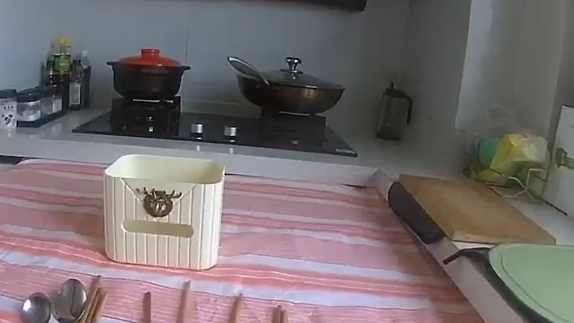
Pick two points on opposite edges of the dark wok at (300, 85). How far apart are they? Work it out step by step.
True size ≈ 29.4 cm
Endpoints: (238, 85), (343, 86)
Size in the image = sqrt((343 - 238)^2 + (86 - 85)^2) = 105 px
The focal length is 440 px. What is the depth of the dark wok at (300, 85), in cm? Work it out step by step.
Distance from the camera = focal length * true size / size in the image = 440 * 29.4 / 105 = 123.2 cm
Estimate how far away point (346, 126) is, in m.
1.559
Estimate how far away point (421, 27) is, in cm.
130.6
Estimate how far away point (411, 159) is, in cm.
115.2
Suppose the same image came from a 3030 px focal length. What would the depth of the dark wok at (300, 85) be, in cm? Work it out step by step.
Distance from the camera = focal length * true size / size in the image = 3030 * 29.4 / 105 = 848.4 cm
